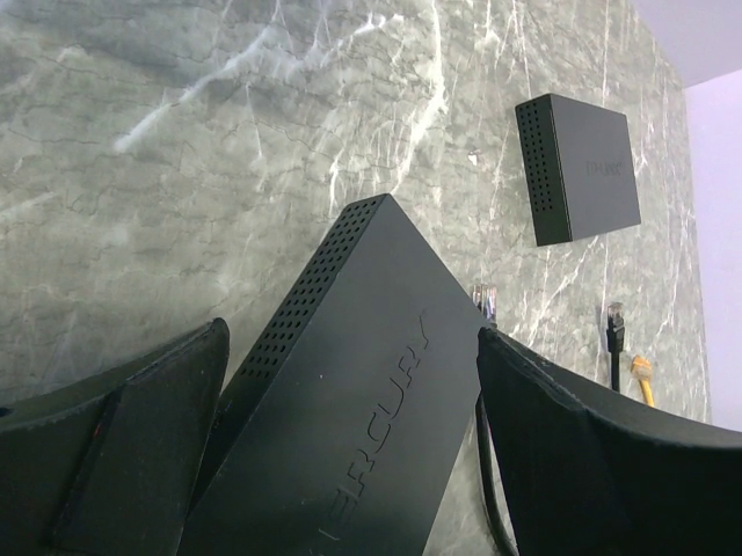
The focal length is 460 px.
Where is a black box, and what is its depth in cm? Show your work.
Pixel: (581, 178)
Edge pixels: (568, 99), (590, 235)
Apparent span = √((590 - 568)² + (235 - 99)²) = 138 px
Real span ≈ 9.6 cm
Distance = focal length × real span / apparent span = 460 × 9.6 / 138 = 32.0 cm
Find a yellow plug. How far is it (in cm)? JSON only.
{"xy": [640, 365], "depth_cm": 42.8}
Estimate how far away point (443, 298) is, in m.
0.20
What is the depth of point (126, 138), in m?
0.14
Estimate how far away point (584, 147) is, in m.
0.33
